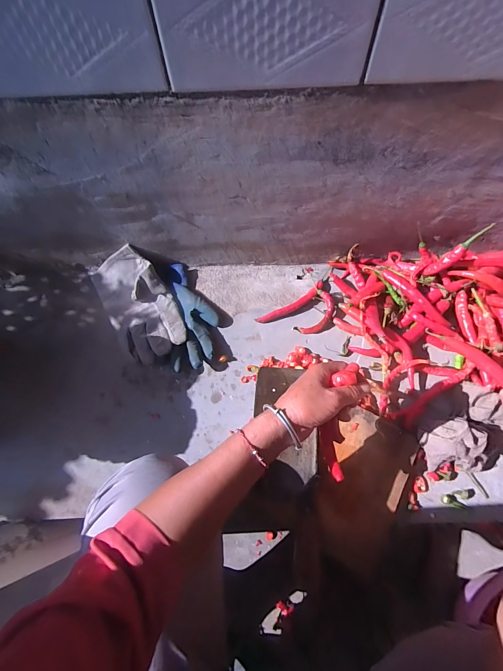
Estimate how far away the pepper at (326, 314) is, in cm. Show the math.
Endpoints: (329, 293), (302, 334)
Actual size ≈ 9.1 cm
Size in pixels = sqrt((329 - 302)^2 + (334 - 293)^2) = 49 px
Focal length ≈ 300 px
Depth = focal length * actual size / size in pixels = 300 * 9.1 / 49 = 55.7 cm
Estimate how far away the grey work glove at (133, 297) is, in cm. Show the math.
Endpoints: (114, 253), (164, 356)
Actual size ≈ 21.6 cm
Size in pixels = sqrt((164 - 114)^2 + (356 - 253)^2) = 114 px
Depth = focal length * actual size / size in pixels = 300 * 21.6 / 114 = 56.8 cm
